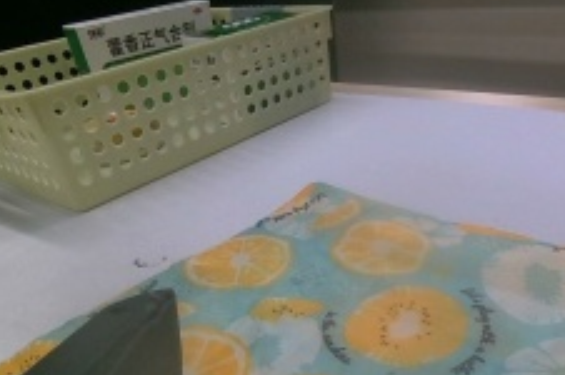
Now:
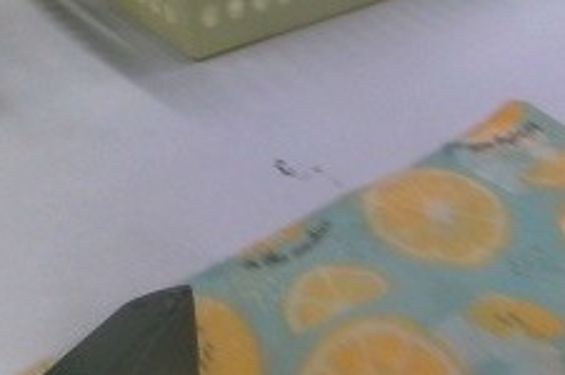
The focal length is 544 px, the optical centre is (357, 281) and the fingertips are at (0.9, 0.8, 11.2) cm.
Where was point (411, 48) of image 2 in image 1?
[247, 171]
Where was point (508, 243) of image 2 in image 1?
[291, 267]
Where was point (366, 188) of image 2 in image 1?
[189, 257]
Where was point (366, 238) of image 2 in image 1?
[183, 285]
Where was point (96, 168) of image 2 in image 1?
out of view
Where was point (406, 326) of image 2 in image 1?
[206, 329]
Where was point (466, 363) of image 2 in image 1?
[247, 342]
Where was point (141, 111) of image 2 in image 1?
[34, 251]
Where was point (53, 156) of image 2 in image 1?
out of view
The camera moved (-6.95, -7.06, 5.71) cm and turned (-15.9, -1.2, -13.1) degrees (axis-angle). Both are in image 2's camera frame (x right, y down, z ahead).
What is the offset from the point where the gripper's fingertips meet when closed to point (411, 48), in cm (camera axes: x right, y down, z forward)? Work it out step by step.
Match in image 1: (247, 171)
Lens distortion: small
Without the rotation = (247, 171) rotated by (15.9, 1.2, 13.1) degrees = (297, -22)
Parallax in x = 297 - 411 = -114 px
Pixels from centre = 297 - 357 = -60 px
Depth = (focal length * move right - pixels from centre * move ahead) / parallax = (544 * (-6.95) - (-60) * 5.71) / (-114) = (-3780.8 - (-342.6)) / (-114) = -3438.2 / (-114) = 30.2 cm
Right of the camera = (x - centre x) * depth / focal length = (411 - 357) * 30.2 / 544 = 3.0 cm
Down from the camera = (y - centre y) * depth / focal length = (48 - 281) * 30.2 / 544 = -12.9 cm
Offset = (right, down, depth) - fingertips = (3.0, -12.9, 30.2) - (0.9, 0.8, 11.2) = (2.1, -13.7, 19.0) cm
Is that point where the fingertips would close? no
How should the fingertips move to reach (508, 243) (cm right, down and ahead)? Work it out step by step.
Match in image 1: (291, 267)
Lens distortion: small
Without the rotation = (291, 267) rotated by (15.9, 1.2, 13.1) degrees = (322, 98)
Parallax in x = 322 - 508 = -186 px
Pixels from centre = 322 - 357 = -35 px
Depth = (focal length * move right - pixels from centre * move ahead) / parallax = (544 * (-6.95) - (-35) * 5.71) / (-186) = (-3780.8 - (-199.85)) / (-186) = -3580.95 / (-186) = 19.3 cm
Right of the camera = (x - centre x) * depth / focal length = (508 - 357) * 19.3 / 544 = 5.4 cm
Down from the camera = (y - centre y) * depth / focal length = (243 - 281) * 19.3 / 544 = -1.3 cm
Offset = (right, down, depth) - fingertips = (5.4, -1.3, 19.3) - (0.9, 0.8, 11.2) = (4.5, -2.1, 8.1) cm
Is that point where the fingertips would close? no
